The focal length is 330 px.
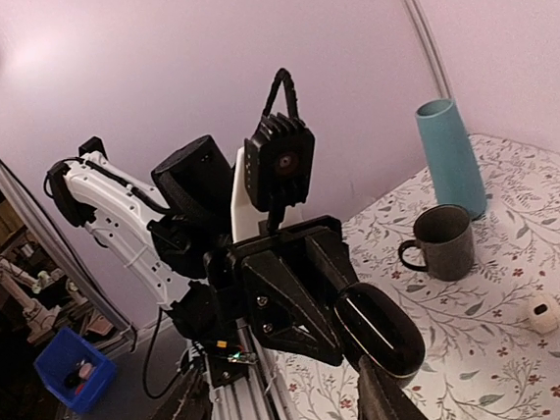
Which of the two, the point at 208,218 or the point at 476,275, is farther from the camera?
the point at 476,275

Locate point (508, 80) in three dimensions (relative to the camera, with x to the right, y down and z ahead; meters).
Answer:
(0.498, -0.280, 0.574)

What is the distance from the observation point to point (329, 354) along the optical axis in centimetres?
15.4

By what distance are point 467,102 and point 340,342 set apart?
82.2cm

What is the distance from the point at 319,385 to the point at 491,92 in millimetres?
716

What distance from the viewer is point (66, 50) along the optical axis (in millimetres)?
541

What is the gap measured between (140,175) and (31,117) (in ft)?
0.941

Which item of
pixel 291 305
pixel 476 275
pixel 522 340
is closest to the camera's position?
pixel 291 305

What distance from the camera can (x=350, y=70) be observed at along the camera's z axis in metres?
0.719

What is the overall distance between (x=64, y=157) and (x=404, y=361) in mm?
731

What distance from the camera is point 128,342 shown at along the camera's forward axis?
0.748 m

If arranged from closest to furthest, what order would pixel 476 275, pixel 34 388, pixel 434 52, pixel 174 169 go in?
pixel 174 169 < pixel 476 275 < pixel 434 52 < pixel 34 388

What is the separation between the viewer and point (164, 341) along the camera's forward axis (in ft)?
2.274

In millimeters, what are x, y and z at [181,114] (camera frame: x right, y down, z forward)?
(-204, -199, 657)

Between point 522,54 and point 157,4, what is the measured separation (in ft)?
2.456

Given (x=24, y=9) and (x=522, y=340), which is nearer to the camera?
(x=522, y=340)

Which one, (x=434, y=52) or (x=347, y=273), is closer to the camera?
(x=347, y=273)

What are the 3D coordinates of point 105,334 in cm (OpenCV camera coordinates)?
(-48.7, 34.6, 80.3)

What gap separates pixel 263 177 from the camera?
183 mm

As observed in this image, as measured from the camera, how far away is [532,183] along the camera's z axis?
52.2 centimetres

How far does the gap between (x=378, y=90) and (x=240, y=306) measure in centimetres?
69.6

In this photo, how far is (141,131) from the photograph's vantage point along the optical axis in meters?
0.645

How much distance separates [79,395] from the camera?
0.564 metres
